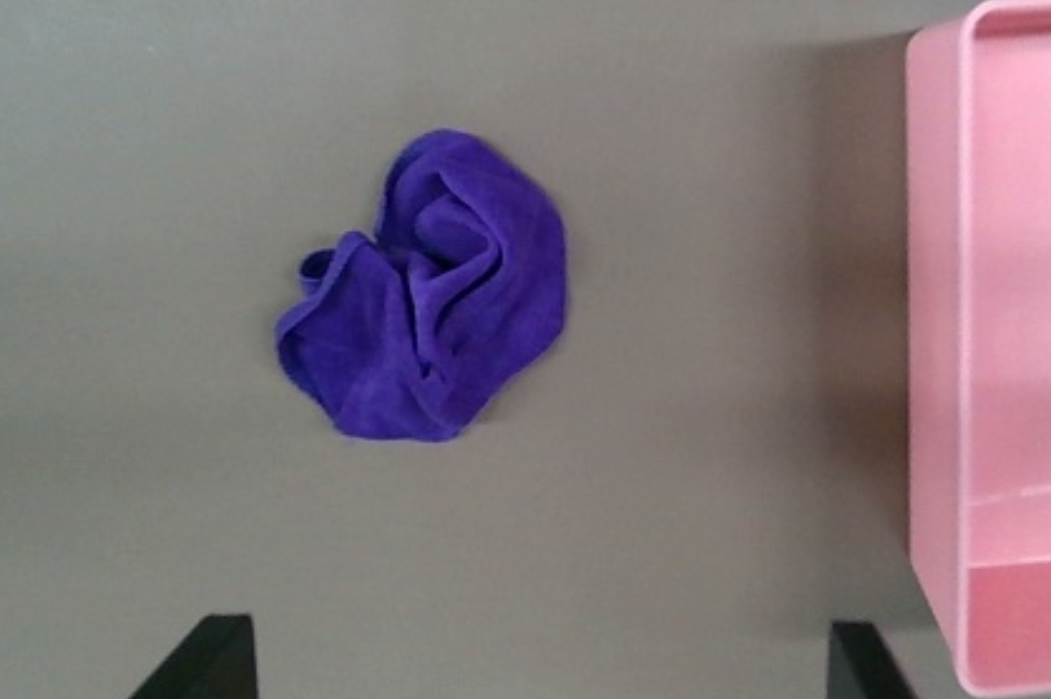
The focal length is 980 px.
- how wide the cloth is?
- 4.3 inches
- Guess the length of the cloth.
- 6.4 inches
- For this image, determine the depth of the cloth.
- 18.8 inches
